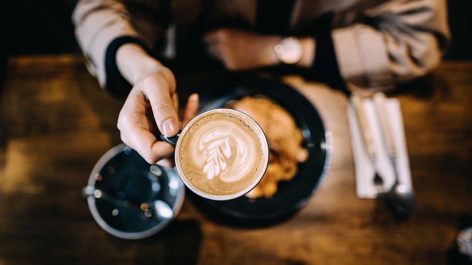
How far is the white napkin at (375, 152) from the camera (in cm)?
73.9
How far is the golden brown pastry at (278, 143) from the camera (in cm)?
73.9
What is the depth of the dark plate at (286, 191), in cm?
72.2
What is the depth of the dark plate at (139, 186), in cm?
71.9
